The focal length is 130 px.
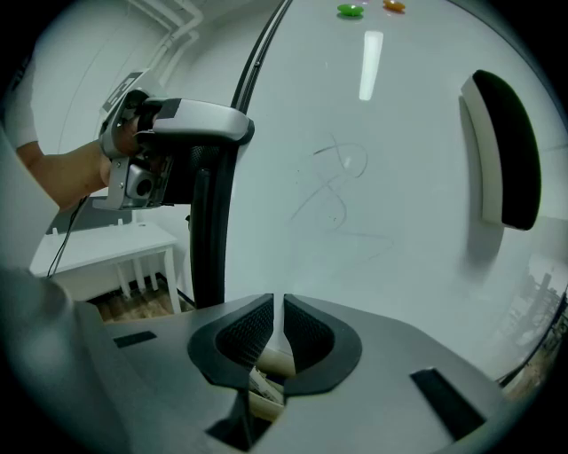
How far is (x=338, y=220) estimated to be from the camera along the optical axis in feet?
0.29

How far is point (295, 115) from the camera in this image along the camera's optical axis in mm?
93

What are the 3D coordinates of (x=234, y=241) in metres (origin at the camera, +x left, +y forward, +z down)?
(0.042, 0.112, 0.013)

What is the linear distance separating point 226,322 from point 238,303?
0.077 feet

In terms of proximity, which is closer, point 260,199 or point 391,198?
point 391,198

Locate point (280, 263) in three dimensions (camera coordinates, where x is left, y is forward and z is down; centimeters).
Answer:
(0.2, 10.3, 2.9)

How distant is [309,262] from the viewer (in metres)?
0.10

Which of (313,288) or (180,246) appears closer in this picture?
(313,288)

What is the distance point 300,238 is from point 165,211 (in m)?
1.26

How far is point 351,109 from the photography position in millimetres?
78

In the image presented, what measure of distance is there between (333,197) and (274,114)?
0.293 feet

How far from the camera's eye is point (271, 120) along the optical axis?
98 mm

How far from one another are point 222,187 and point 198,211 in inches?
1.24

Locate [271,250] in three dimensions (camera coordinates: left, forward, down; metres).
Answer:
(0.010, 0.105, 0.019)

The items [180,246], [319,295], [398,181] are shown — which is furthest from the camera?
[180,246]

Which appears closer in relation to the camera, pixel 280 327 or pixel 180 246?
pixel 280 327

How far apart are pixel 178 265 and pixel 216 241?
120.6 centimetres

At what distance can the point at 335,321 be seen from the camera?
62 millimetres

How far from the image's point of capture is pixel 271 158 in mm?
100

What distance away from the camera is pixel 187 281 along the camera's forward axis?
0.94 m

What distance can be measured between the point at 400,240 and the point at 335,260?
4.8 centimetres

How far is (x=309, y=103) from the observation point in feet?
0.29

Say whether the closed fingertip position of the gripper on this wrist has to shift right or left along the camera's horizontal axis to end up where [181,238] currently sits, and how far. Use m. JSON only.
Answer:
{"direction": "left", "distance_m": 0.752}

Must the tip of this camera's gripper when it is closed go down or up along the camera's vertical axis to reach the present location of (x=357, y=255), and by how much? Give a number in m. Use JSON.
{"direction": "up", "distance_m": 0.033}

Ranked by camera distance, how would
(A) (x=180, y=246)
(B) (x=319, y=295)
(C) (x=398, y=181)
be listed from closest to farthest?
(C) (x=398, y=181)
(B) (x=319, y=295)
(A) (x=180, y=246)

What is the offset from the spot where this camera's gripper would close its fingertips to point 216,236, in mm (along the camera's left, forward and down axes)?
(52, 5, -45)

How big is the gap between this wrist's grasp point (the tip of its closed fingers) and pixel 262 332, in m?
0.04
